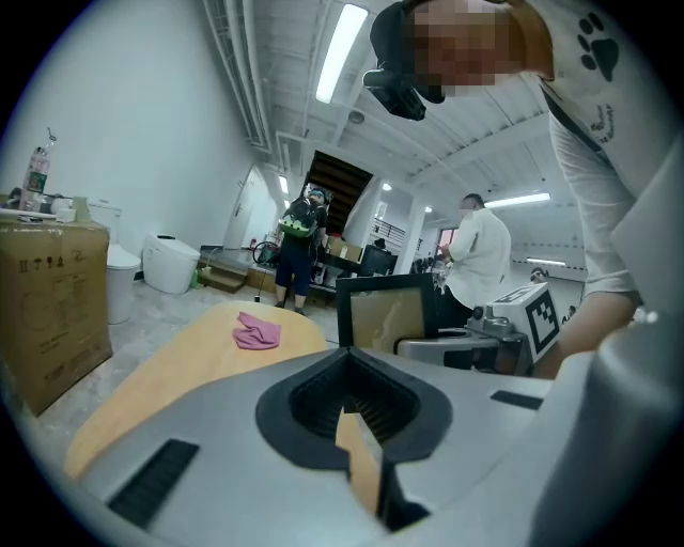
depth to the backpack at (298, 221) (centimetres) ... 137.5
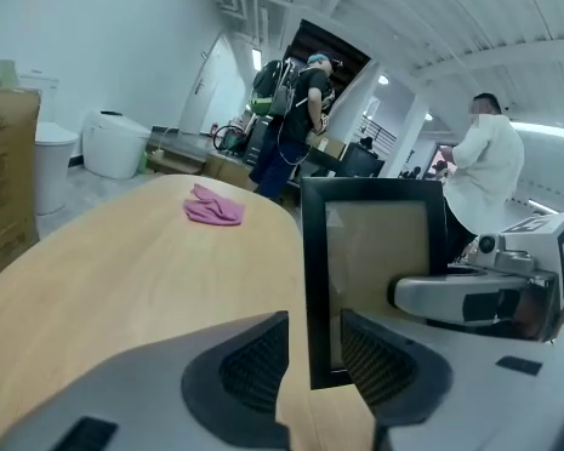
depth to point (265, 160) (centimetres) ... 148.1
